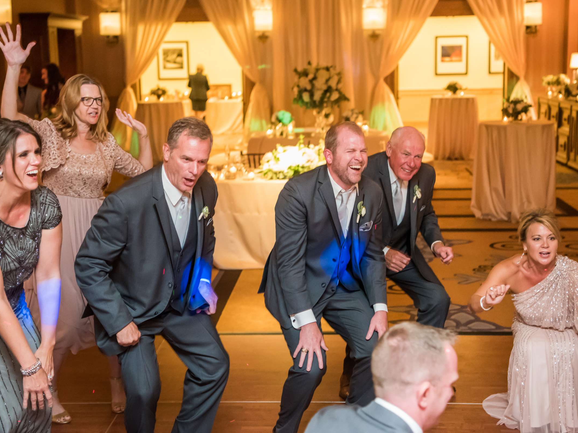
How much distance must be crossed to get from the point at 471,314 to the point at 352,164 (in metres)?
2.14

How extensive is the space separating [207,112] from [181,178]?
10.9m

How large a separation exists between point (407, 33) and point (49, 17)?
534 centimetres

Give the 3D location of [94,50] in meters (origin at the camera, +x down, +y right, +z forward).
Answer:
(-2.96, -3.47, 12.36)

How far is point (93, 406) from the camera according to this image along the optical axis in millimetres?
3348

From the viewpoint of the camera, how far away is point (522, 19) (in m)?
10.7

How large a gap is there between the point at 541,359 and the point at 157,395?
5.23 feet

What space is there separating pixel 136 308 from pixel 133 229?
0.31 m

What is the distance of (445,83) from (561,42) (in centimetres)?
511

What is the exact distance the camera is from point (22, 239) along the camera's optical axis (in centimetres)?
233

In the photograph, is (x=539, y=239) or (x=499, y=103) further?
(x=499, y=103)

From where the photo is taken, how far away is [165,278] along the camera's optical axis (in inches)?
104

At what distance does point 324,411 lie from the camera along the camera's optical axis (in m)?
1.55

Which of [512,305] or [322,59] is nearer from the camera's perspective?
[512,305]

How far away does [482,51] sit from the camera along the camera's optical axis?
16.6 meters

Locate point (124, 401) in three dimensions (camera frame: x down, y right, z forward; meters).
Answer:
(0.87, -0.78, 3.28)

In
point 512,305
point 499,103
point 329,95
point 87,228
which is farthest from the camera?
point 499,103

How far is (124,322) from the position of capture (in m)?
2.51

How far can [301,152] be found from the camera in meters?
5.41

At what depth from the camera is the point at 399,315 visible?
450 cm

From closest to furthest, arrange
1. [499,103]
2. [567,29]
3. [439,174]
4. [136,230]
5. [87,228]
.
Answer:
[136,230], [87,228], [439,174], [567,29], [499,103]

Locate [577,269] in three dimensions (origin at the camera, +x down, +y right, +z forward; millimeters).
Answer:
(226, 1233, 2983)

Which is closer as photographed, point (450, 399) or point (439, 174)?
point (450, 399)
